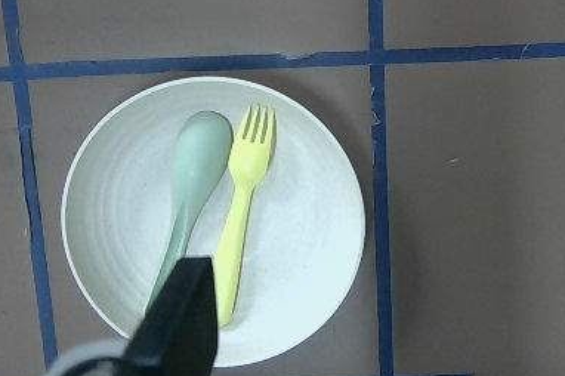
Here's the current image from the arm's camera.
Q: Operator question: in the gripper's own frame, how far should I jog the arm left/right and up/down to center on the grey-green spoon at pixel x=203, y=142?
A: 12.7 centimetres to the left and 4.4 centimetres down
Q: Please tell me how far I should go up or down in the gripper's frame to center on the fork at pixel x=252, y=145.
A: 4.6 centimetres down
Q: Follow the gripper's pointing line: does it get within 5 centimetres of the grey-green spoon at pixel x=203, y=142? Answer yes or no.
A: No
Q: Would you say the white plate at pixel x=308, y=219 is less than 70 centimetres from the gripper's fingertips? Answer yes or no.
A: Yes
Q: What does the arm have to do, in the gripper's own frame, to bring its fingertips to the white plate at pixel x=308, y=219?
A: 6.2 centimetres to the left, 10.3 centimetres down and 30.0 centimetres forward
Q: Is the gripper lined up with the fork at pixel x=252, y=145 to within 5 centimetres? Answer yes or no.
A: No
